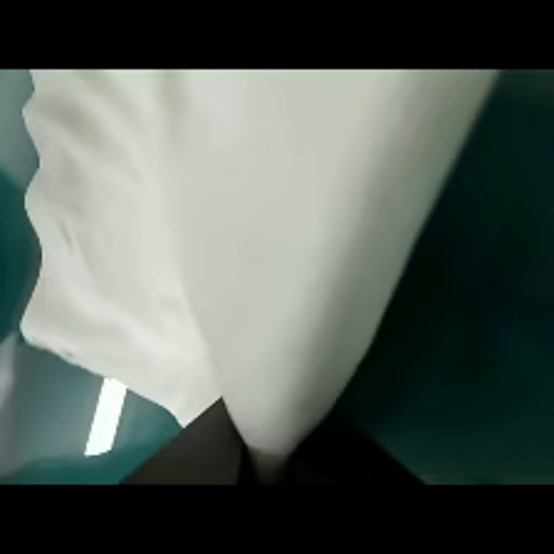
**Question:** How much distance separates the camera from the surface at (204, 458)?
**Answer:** Close to 11.4 centimetres.

